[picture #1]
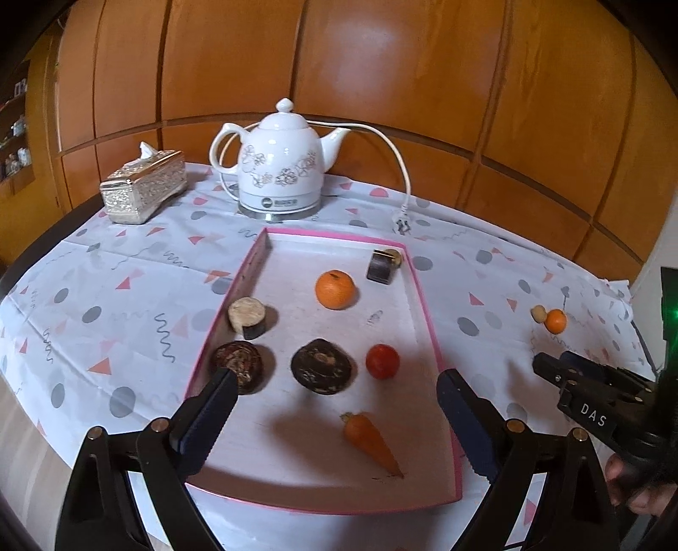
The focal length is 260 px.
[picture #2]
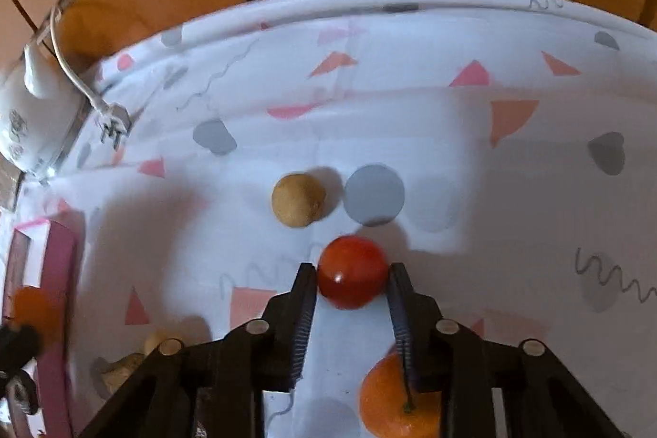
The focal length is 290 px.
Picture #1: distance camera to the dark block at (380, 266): 28.8 centimetres
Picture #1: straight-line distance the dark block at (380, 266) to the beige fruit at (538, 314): 26.9 centimetres
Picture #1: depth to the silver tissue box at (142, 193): 34.7 centimetres
